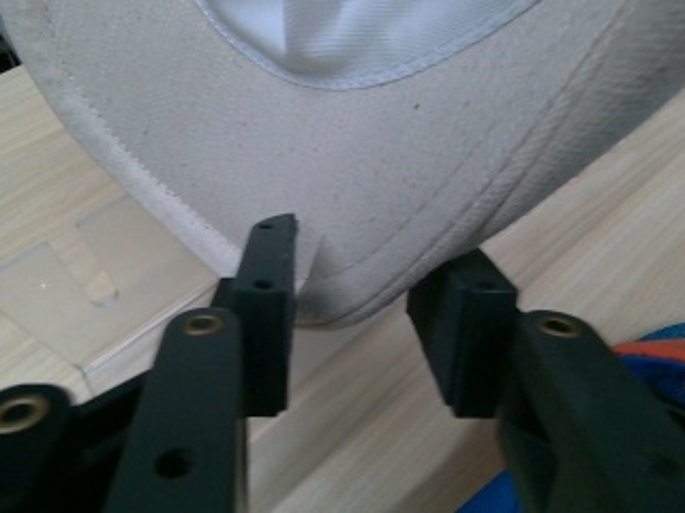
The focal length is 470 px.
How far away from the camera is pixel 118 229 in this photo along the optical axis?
161mm

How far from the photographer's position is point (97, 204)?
25.2 cm

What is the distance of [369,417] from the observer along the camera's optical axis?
0.569ft

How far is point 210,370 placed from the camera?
0.062m

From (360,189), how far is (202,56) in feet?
0.234

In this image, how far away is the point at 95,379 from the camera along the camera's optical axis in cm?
18.9

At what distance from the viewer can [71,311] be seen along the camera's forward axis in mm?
169

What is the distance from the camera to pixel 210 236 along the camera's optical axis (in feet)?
0.502

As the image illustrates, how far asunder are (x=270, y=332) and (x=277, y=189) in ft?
0.231

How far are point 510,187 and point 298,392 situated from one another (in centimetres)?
12.5

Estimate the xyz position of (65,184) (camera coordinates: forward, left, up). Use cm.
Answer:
(26.3, 16.1, 4.2)

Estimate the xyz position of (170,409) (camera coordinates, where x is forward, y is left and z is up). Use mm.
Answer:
(55, 21, -19)

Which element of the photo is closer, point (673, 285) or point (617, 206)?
point (673, 285)

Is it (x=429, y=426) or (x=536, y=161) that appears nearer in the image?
(x=536, y=161)

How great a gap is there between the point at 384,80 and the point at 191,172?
0.073 meters

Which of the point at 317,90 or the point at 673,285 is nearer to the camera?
the point at 317,90

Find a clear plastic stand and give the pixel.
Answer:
[52, 289]

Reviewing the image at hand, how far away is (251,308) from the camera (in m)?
0.077
